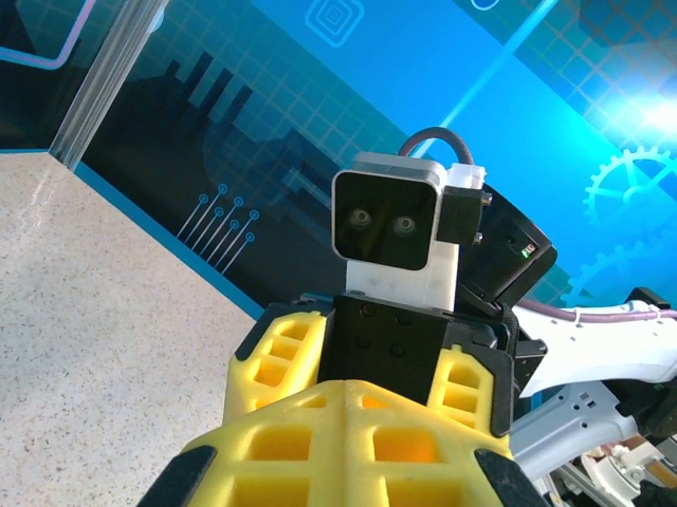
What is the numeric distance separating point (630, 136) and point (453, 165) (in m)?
0.63

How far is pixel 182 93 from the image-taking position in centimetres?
71.2

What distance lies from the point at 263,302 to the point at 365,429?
74.1 cm

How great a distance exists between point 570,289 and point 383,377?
2.117 feet

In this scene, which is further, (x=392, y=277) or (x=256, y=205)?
(x=256, y=205)

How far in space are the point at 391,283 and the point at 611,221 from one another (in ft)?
2.12

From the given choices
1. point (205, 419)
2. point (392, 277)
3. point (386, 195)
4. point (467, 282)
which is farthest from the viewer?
point (205, 419)

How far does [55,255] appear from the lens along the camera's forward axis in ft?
1.77

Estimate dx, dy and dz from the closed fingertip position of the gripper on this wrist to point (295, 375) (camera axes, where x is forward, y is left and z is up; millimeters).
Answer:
(45, 16, -7)

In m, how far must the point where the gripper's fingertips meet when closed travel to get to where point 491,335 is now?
0.09

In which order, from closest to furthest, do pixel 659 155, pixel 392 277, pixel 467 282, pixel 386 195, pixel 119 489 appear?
pixel 386 195
pixel 392 277
pixel 467 282
pixel 119 489
pixel 659 155

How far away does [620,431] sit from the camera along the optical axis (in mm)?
399

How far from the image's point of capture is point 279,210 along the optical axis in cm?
74.2

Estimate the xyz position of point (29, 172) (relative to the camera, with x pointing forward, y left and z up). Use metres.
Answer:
(0.630, 0.479, 0.124)

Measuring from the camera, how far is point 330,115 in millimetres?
686

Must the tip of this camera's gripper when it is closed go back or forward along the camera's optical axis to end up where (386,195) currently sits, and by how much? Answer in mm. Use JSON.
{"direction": "forward", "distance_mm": 68}

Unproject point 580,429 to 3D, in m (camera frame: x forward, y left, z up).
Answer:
(0.412, -0.244, -0.179)

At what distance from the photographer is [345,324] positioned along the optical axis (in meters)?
0.18

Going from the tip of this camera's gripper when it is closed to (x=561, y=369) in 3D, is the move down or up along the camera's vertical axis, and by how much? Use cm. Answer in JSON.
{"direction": "down", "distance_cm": 5.5}

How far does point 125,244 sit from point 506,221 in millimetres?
606

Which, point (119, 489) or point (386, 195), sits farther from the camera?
point (119, 489)

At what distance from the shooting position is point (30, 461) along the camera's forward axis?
0.34 meters

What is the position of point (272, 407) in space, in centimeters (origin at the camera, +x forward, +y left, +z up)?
(7.7, 1.2, -2.9)

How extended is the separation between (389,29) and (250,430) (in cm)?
69.0

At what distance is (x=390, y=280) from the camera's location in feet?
0.60

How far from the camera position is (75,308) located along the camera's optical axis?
493 millimetres

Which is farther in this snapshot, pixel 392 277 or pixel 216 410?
pixel 216 410
